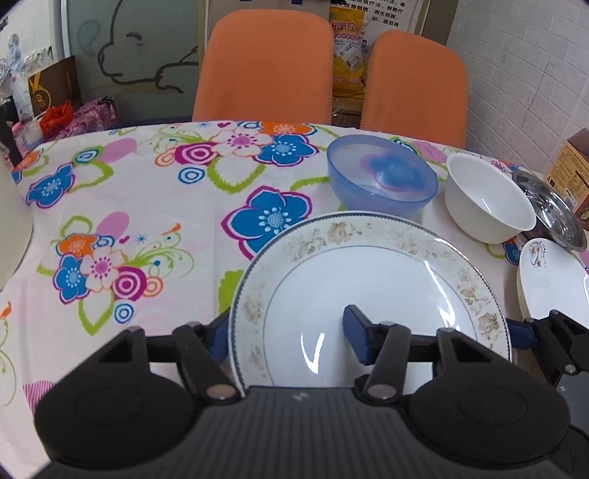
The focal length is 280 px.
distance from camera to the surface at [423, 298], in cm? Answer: 18.2 cm
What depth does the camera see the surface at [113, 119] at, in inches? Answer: 37.8 in
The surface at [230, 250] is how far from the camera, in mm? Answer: 198 mm
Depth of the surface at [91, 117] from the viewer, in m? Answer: 0.833 m
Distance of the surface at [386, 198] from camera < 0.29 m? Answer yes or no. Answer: yes
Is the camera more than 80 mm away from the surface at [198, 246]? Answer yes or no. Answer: yes
